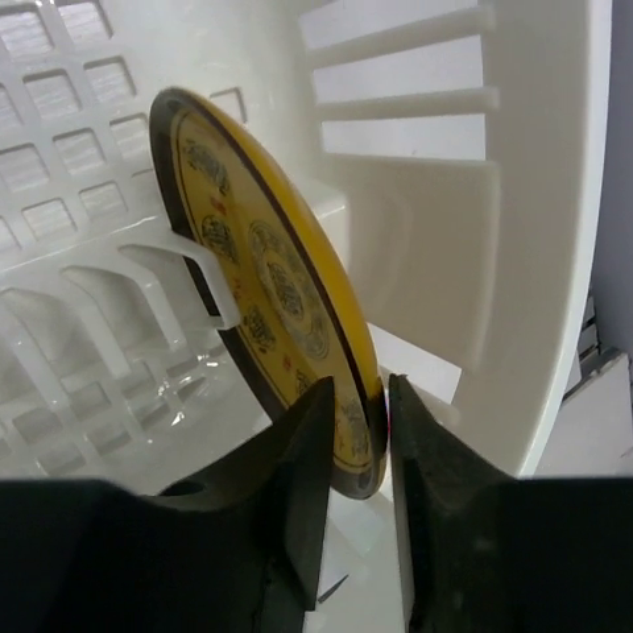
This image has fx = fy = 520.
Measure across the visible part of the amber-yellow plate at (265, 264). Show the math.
Actual size ≈ 13.3 cm
Edges: (183, 90), (371, 494)
Apparent size = √((371 − 183)² + (494 − 90)²) = 446 px
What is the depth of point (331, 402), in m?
0.13
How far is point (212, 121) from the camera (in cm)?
14.1
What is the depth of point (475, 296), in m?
0.21
